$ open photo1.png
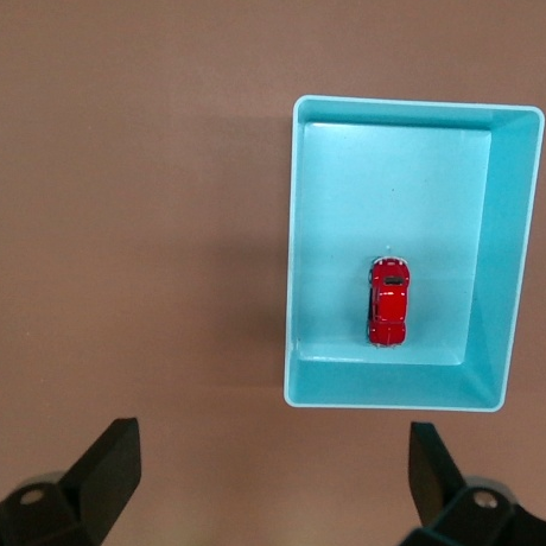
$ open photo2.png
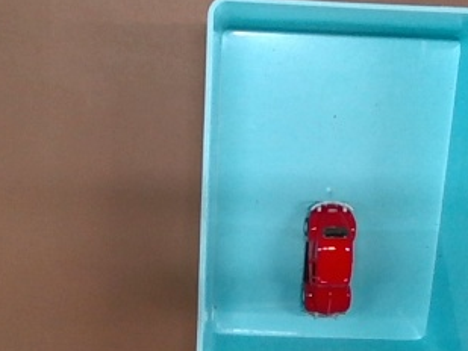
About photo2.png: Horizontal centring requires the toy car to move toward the left.
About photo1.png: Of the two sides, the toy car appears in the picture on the right.
